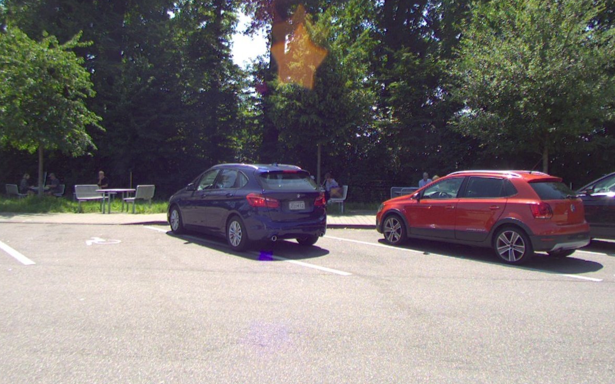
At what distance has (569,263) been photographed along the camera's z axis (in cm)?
865

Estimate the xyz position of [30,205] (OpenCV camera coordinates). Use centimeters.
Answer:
(-941, 45, 1673)

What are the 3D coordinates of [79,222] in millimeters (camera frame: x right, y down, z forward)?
(-6003, 772, 13085)

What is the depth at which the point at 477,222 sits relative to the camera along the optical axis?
9.19 m

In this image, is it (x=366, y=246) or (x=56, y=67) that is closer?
(x=366, y=246)

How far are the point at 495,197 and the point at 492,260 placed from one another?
3.29 feet

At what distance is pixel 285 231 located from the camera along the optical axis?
9006 mm

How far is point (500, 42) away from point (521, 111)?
405 centimetres

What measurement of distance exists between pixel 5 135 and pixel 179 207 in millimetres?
10428

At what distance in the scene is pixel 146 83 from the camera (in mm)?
25704

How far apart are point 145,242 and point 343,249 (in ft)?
12.5

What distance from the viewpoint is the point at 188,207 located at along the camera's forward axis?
10.8m

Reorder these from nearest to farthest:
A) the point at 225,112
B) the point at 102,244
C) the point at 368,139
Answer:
the point at 102,244
the point at 368,139
the point at 225,112

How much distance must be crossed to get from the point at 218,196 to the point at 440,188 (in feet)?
14.1

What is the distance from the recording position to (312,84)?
17.7 m

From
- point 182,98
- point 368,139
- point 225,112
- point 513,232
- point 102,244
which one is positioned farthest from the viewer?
point 182,98

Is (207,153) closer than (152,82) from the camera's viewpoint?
No

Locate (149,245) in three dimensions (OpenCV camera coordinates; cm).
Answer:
(-304, 98, 971)

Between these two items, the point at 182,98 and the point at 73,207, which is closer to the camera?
the point at 73,207

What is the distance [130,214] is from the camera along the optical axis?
1532 centimetres

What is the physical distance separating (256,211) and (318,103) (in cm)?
932

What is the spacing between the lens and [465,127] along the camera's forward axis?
19.9 m

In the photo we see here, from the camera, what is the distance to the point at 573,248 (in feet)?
30.8
